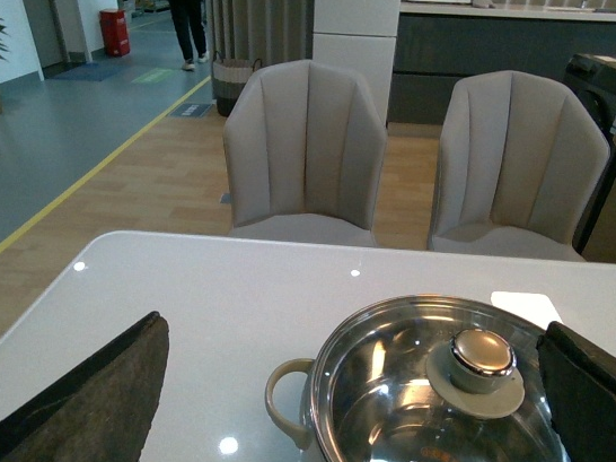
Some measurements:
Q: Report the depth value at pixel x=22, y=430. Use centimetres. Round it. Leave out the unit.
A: 6
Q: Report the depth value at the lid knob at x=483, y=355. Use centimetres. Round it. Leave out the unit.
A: 31
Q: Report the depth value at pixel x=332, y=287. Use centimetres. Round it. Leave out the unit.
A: 70
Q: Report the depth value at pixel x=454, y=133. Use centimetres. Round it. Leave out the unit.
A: 126
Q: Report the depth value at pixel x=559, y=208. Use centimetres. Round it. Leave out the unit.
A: 131
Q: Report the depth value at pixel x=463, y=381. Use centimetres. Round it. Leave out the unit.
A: 31
